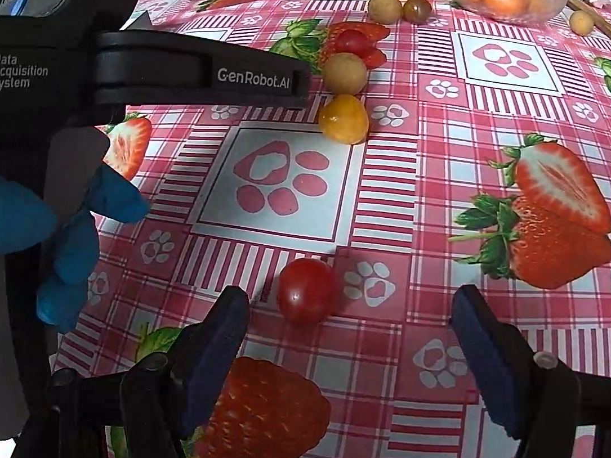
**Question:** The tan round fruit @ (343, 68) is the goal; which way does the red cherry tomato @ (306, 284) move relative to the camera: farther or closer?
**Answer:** farther

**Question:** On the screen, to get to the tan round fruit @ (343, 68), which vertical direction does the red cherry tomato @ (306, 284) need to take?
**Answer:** up

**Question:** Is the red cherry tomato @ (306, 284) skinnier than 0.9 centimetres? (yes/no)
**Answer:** no

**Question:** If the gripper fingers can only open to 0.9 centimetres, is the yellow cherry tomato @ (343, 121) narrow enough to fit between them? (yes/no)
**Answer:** no

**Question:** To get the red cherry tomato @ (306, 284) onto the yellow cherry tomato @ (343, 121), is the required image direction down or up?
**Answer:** up

